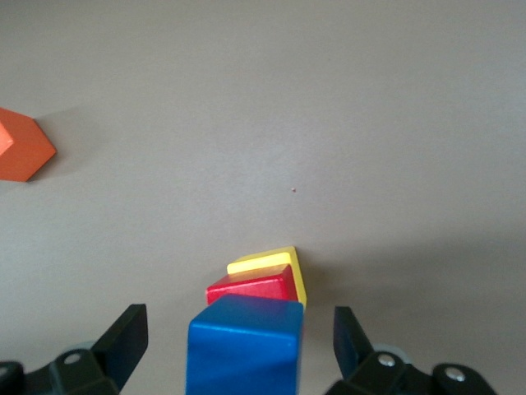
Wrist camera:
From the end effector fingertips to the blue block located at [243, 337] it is 29 millimetres.
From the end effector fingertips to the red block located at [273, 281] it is 35 millimetres.
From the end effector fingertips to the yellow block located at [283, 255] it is 91 millimetres.
